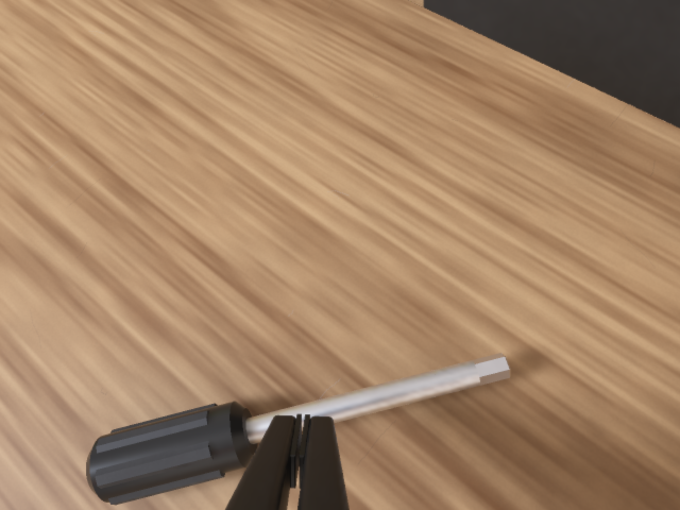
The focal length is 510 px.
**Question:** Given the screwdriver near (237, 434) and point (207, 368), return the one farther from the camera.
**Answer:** Point (207, 368)

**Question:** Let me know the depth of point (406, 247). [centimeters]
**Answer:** 19.3 cm

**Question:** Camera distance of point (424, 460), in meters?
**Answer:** 0.164 m

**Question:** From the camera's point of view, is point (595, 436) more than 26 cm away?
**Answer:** No

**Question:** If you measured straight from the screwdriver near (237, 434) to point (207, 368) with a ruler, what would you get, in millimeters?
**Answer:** 36 mm

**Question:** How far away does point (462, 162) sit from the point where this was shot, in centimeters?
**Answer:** 20.4 cm

